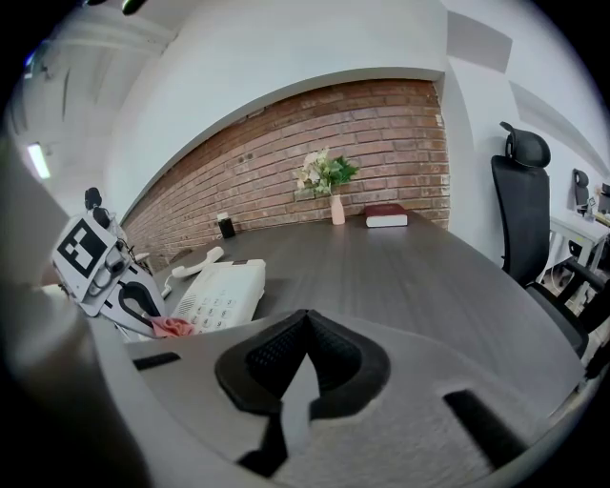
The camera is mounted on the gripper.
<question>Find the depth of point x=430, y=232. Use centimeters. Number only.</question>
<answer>37.5</answer>
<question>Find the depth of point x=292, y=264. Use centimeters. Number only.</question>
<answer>38.0</answer>
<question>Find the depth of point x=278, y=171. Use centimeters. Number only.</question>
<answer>73.6</answer>
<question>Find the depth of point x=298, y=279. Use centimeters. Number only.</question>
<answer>30.9</answer>
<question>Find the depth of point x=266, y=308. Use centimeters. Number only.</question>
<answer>24.2</answer>
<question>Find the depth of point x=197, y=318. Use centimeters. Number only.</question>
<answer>17.8</answer>
